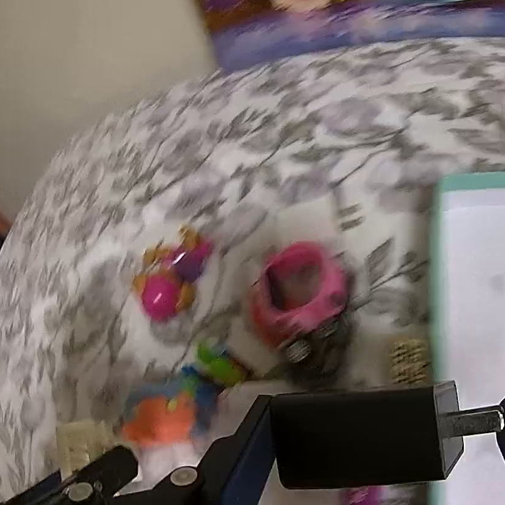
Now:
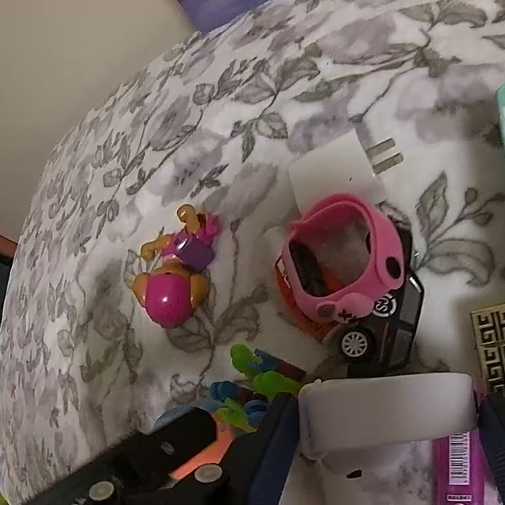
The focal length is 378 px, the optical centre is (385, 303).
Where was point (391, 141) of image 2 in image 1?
[358, 206]
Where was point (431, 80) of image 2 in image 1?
[398, 162]
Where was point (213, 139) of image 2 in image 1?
[218, 176]
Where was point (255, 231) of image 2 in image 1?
[240, 259]
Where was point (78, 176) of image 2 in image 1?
[88, 173]
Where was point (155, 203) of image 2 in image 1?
[158, 217]
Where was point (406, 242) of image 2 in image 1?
[349, 285]
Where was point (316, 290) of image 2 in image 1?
[277, 310]
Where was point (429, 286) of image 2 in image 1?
[364, 321]
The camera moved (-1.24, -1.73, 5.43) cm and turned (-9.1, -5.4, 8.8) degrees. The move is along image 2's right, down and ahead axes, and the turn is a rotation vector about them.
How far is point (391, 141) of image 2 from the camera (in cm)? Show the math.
Same point in image 1: (358, 206)
Lens distortion: too large to triangulate
Estimated depth ≈ 18.7 cm
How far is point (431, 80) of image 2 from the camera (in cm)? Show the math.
Same point in image 1: (398, 162)
Lens distortion: too large to triangulate
Estimated depth ≈ 19.8 cm
